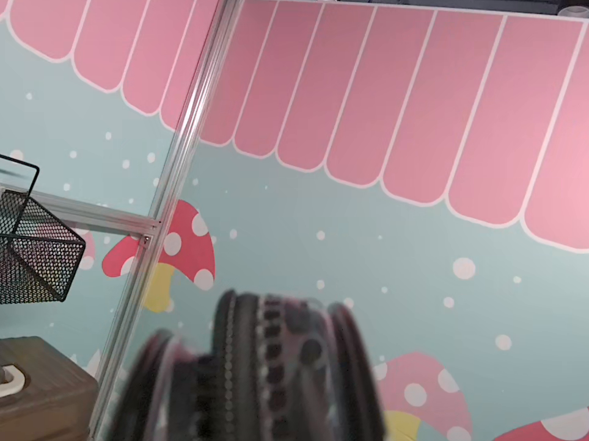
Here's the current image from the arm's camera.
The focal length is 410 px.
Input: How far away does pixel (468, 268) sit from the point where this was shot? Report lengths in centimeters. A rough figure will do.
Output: Somewhere near 66 cm.
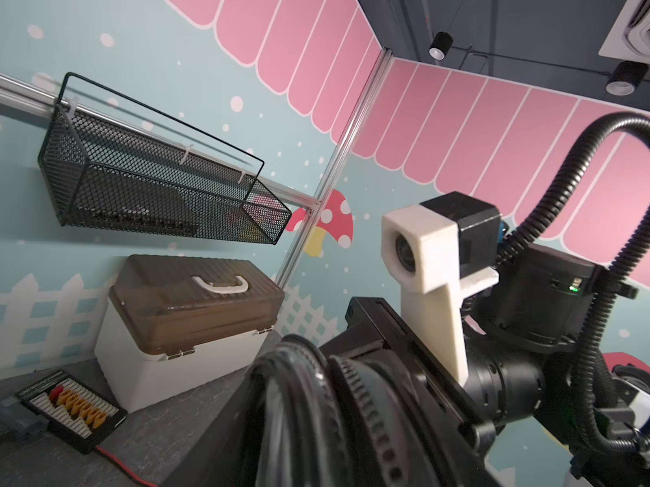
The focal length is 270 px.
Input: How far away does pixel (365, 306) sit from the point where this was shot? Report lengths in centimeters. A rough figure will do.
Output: Somewhere near 18 cm.
